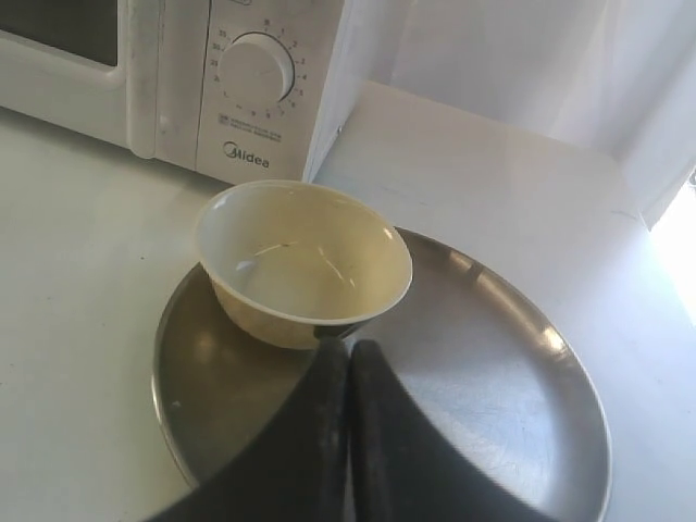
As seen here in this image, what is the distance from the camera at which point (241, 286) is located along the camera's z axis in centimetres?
31.9

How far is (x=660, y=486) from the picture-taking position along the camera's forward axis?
0.278m

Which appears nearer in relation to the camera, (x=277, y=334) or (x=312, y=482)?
(x=312, y=482)

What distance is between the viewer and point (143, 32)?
1.063 ft

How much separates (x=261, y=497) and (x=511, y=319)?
31.3 cm

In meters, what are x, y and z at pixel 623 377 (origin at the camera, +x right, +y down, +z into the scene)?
(0.174, 0.087, 0.341)

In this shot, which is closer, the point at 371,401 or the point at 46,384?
the point at 371,401

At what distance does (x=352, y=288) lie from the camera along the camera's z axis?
1.100 feet

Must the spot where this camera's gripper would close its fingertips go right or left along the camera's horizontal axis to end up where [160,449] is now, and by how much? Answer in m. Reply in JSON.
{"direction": "left", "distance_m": 0.081}

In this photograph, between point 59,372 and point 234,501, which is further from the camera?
point 59,372

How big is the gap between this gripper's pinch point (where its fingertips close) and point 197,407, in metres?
0.152

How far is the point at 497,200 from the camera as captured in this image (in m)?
0.502

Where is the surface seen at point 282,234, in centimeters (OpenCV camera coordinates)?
(-4.2, -0.4, 34.7)

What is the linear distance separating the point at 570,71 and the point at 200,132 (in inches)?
19.21

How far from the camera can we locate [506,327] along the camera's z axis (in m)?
0.344

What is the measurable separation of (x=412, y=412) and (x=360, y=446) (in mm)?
11

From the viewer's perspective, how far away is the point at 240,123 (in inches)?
14.12

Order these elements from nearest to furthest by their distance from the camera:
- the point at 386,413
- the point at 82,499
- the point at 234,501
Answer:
the point at 234,501
the point at 386,413
the point at 82,499

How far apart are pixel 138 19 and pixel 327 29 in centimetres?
11.1

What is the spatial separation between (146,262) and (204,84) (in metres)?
0.120

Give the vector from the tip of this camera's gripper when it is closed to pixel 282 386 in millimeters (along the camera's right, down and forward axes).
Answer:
(-32, 42, 149)

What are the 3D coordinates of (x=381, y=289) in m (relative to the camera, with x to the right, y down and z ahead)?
(0.020, 0.029, 0.311)

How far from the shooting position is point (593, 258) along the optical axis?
1.503ft

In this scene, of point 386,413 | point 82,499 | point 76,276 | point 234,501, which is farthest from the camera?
point 76,276

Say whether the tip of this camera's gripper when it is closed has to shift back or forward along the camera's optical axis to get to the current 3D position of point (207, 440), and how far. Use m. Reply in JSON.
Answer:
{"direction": "forward", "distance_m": 0.116}

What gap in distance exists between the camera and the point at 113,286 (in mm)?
308

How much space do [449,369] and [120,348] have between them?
17.8 cm
